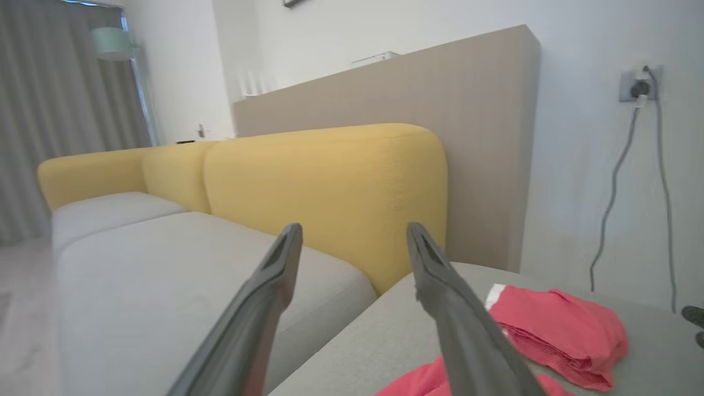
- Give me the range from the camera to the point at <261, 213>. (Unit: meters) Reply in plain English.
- The point at <261, 213> appears at a camera distance of 1.020 meters.
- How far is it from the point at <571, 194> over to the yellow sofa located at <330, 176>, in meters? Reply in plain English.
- The distance separating the point at <571, 194> and the yellow sofa located at <330, 176> is roughly 0.788 meters.
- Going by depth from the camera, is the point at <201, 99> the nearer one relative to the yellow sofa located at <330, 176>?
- nope
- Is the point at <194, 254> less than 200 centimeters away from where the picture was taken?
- yep
